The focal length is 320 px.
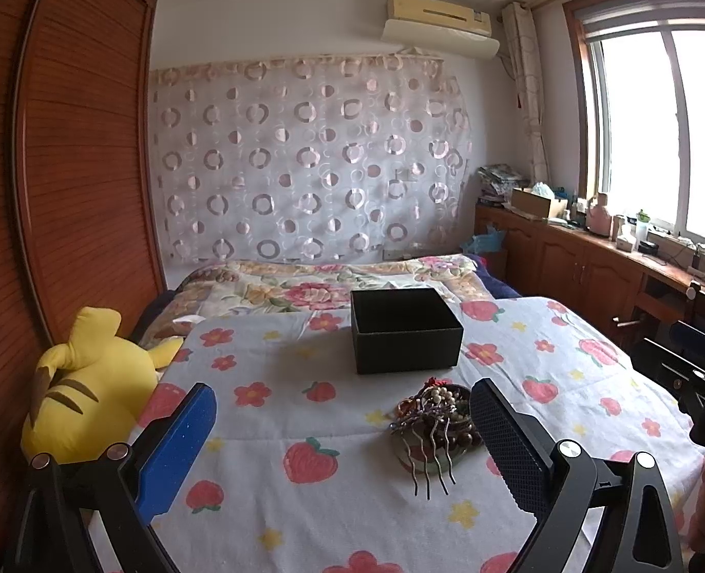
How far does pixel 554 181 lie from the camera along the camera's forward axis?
1858 millimetres

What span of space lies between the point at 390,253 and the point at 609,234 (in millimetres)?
1541

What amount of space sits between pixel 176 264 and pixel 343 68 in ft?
6.06

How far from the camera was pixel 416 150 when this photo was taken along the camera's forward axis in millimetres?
2068

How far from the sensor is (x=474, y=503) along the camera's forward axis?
0.20 m

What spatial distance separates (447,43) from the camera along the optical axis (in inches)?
67.28

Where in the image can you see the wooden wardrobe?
(36, 177)

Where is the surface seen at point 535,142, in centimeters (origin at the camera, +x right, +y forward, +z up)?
(131.3, 181.5, 103.0)

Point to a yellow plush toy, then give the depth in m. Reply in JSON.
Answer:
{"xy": [88, 387], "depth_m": 0.421}

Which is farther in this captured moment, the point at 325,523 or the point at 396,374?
the point at 396,374

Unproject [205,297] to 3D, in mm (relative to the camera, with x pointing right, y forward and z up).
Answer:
(-569, 1134, -39)

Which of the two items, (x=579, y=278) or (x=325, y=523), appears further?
(x=579, y=278)

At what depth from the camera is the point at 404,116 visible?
1.97 metres

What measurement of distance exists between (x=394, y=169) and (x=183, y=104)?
62.24 inches

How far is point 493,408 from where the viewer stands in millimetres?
91

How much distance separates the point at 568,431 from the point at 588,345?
0.708ft

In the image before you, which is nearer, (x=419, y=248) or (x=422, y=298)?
(x=422, y=298)

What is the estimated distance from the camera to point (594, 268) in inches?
48.07

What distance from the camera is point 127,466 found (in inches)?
2.14
